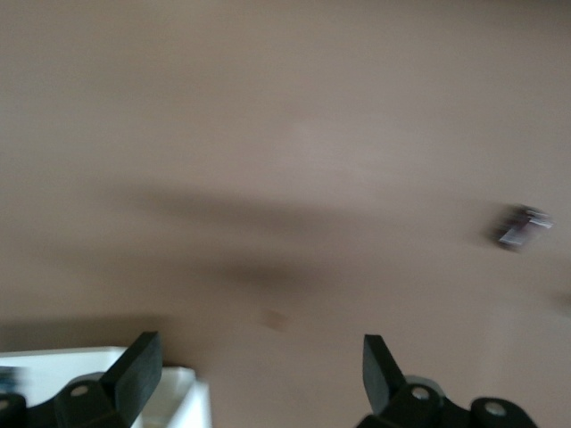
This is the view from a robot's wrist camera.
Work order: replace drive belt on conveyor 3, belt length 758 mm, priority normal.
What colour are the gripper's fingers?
The gripper's fingers are black.
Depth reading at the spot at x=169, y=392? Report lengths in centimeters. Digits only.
43.4
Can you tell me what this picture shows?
A blurry view of a plain beige-brown surface with a small dark and silvery object on the right, a white box-like object at the lower left, and two black gripper fingers at the bottom.
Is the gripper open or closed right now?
The gripper is open, with a wide gap between its fingers.
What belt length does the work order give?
758 mm
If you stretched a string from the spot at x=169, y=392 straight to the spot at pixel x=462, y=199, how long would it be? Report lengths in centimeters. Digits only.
43.7
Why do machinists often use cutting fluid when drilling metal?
It cools and lubricates the cut, which helps the drill bit last longer.
